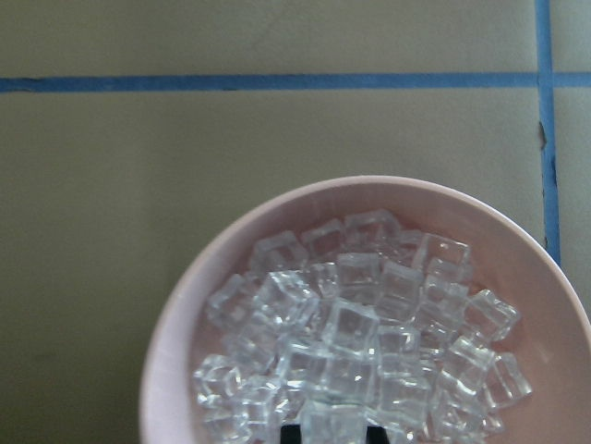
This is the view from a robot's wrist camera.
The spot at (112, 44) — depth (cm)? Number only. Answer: 27.7
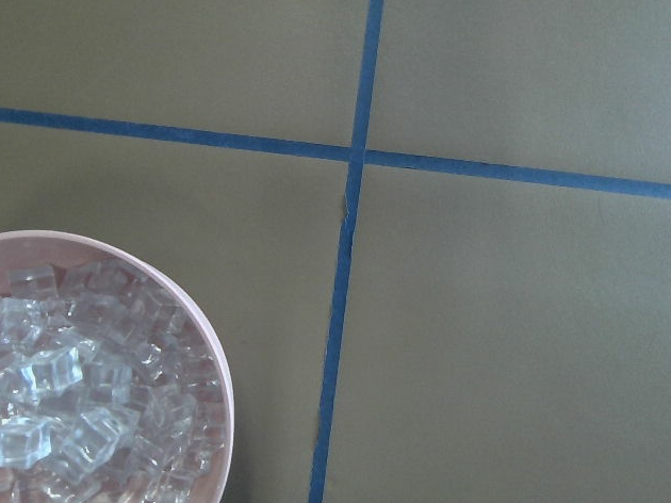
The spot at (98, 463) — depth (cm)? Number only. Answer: 29.1
